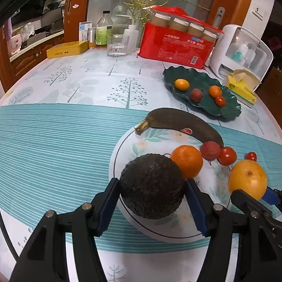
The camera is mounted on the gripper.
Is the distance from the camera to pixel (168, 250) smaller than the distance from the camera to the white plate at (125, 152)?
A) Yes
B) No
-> A) Yes
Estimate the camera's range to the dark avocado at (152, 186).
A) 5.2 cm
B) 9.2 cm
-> B) 9.2 cm
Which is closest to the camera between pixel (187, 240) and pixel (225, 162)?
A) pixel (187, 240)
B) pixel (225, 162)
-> A) pixel (187, 240)
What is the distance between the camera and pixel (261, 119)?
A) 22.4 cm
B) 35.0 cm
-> B) 35.0 cm
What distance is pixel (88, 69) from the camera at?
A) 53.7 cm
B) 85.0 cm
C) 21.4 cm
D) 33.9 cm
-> D) 33.9 cm
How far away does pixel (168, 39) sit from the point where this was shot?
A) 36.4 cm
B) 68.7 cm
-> A) 36.4 cm
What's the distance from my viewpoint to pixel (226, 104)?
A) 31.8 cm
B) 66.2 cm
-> A) 31.8 cm
